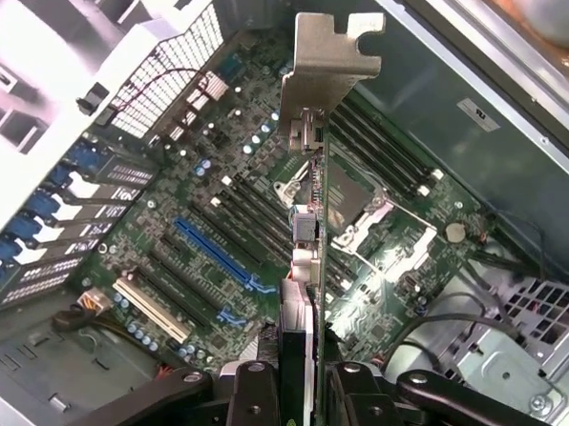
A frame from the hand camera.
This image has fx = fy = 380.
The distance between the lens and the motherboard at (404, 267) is 31.9 centimetres.
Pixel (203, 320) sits 36.1 centimetres from the camera.
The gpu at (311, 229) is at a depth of 14.2 centimetres.
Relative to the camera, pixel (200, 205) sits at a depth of 36.3 centimetres.
